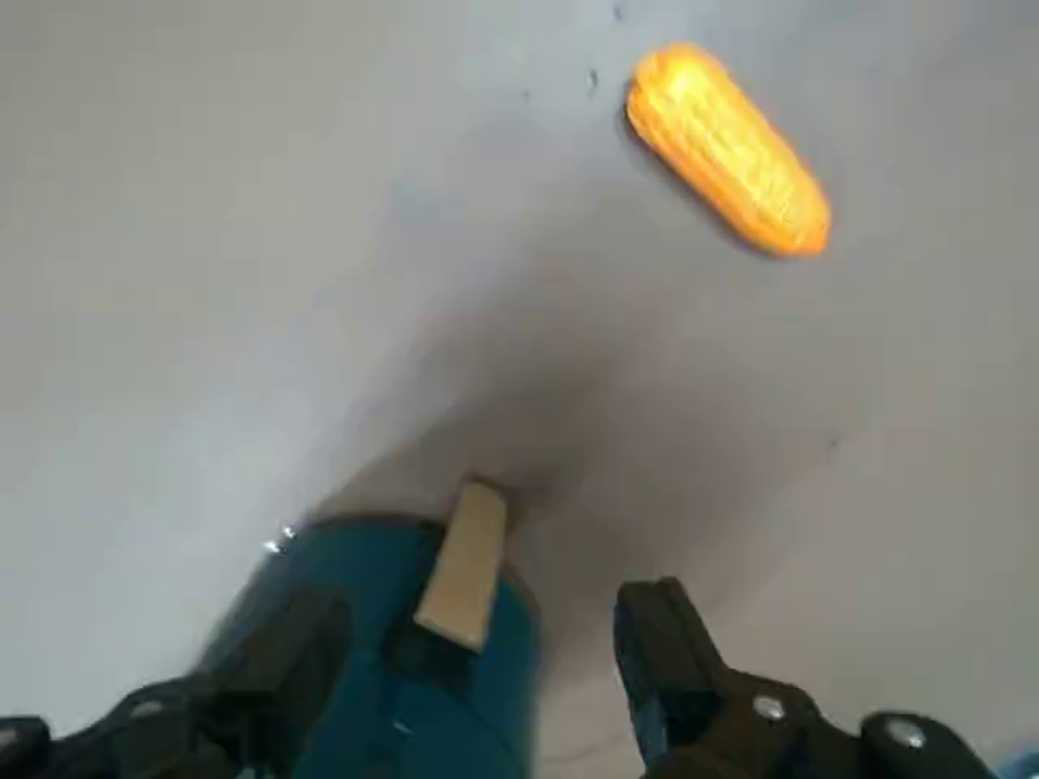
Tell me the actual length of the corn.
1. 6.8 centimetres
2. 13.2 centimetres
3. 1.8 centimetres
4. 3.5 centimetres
2
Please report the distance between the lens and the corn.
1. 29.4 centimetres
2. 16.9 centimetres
1
